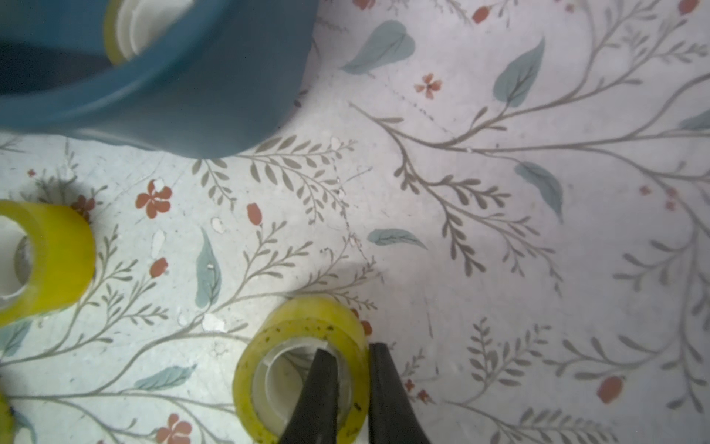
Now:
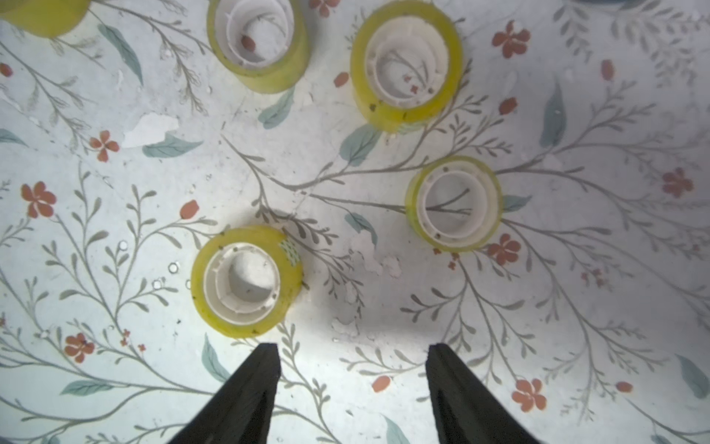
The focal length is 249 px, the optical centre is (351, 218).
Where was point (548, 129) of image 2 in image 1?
[205, 285]
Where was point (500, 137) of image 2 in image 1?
[157, 302]
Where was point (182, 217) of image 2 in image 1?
out of view
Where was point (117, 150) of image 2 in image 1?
out of view
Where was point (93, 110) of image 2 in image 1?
out of view
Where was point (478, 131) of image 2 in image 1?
[134, 298]
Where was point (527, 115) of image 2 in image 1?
[181, 273]
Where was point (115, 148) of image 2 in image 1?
out of view
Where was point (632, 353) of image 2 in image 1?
out of view
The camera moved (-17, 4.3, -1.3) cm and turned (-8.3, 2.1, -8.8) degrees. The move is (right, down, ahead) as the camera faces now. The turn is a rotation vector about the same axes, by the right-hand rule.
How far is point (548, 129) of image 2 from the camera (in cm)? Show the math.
In image 1: (205, 285)
Lens distortion: small
With the camera's turn undone = (205, 285) rotated by (8.3, -2.1, 8.8) degrees = (190, 225)
Parallax in x = 190 - 548 = -358 px
Pixels from centre = 190 - 351 = -161 px
Depth = (focal length * move right - pixels from centre * move ahead) / parallax = (249 * (-17) - (-161) * (-1.3)) / (-358) = (-4233 - 209.3) / (-358) = -4442.3 / (-358) = 12.4 cm
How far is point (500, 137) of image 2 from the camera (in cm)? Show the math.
In image 1: (157, 302)
Lens distortion: small
With the camera's turn undone = (157, 302) rotated by (8.3, -2.1, 8.8) degrees = (140, 235)
Parallax in x = 140 - 500 = -360 px
Pixels from centre = 140 - 351 = -211 px
Depth = (focal length * move right - pixels from centre * move ahead) / parallax = (249 * (-17) - (-211) * (-1.3)) / (-360) = (-4233 - 274.3) / (-360) = -4507.3 / (-360) = 12.5 cm
